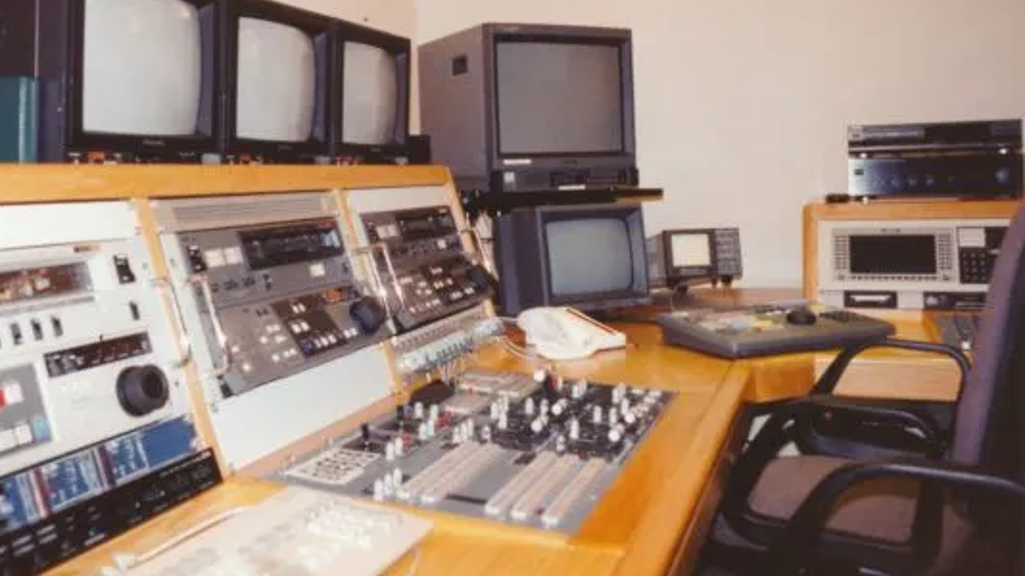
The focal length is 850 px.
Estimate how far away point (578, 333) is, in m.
2.020
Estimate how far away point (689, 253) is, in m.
2.752
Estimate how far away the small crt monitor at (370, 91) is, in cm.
201.8
